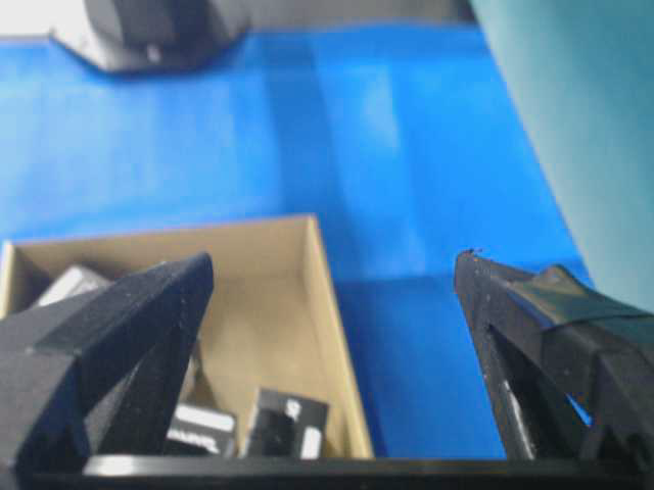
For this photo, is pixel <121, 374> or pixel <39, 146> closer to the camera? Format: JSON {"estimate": "pixel <121, 374>"}
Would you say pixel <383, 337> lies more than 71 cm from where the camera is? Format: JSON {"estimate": false}
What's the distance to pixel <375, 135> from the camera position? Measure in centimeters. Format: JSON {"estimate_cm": 63.5}
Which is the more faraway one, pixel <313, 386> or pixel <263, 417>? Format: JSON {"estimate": "pixel <313, 386>"}
